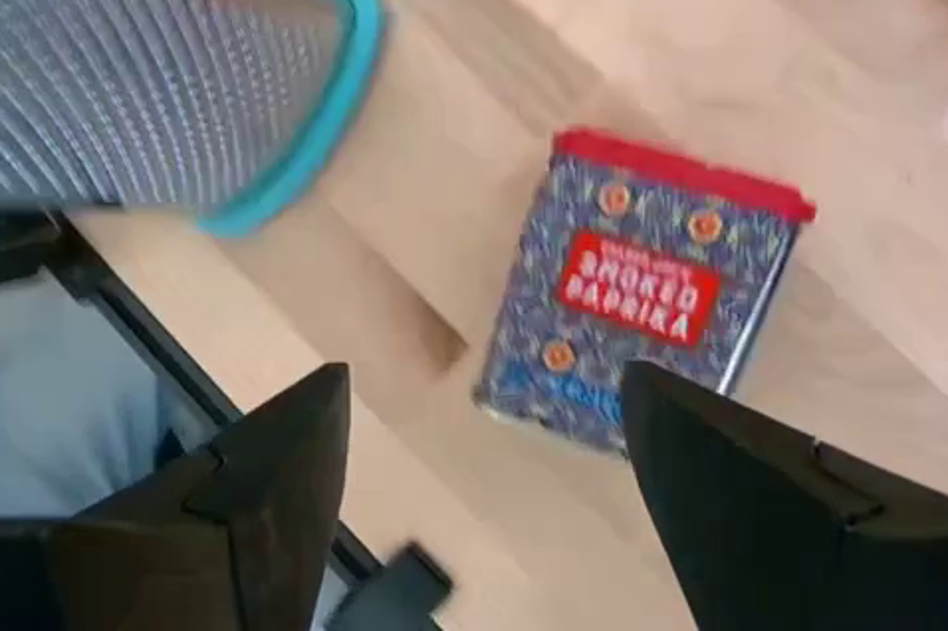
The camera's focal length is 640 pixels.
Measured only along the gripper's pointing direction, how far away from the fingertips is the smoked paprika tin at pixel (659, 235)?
51 millimetres

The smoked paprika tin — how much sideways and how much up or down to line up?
Right: 46 millimetres / up: 11 millimetres

